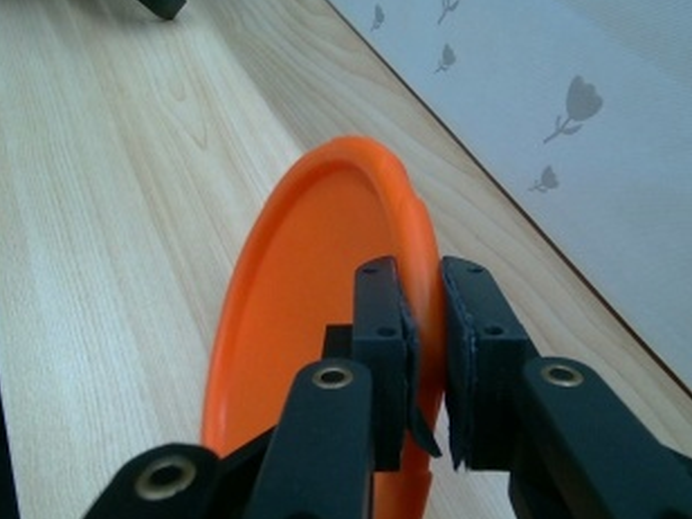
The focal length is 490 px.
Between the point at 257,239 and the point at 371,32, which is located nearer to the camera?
the point at 257,239

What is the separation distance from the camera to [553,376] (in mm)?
70

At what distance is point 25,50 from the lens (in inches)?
14.00

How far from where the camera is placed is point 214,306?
0.788 feet

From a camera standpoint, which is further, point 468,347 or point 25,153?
point 25,153

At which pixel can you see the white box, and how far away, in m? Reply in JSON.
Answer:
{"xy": [679, 162], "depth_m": 0.171}

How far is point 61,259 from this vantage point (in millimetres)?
257

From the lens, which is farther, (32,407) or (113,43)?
(113,43)

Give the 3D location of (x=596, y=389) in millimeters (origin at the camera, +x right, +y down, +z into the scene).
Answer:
(34, 18, 65)

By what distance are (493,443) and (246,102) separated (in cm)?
29.5

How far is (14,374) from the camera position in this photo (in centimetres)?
22.4

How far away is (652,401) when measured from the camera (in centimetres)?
21.2

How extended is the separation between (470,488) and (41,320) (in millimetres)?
208

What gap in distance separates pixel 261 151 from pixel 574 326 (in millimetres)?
201

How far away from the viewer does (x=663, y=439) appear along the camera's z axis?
20.2cm

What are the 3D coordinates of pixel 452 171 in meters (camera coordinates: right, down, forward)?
(0.064, -0.052, 0.289)

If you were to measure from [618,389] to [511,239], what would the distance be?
92 millimetres

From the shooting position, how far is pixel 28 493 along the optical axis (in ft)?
0.646
